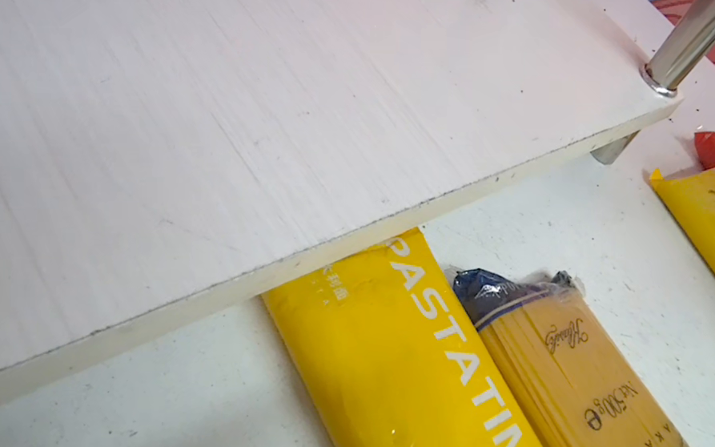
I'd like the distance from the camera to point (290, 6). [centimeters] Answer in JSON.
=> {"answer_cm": 26.3}
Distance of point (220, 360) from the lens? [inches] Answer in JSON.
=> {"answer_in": 8.6}
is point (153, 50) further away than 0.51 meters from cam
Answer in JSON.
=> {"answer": false}
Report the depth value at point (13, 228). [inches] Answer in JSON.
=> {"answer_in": 6.2}
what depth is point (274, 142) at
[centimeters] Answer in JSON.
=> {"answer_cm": 20.7}
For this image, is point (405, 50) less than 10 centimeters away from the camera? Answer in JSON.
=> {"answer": false}
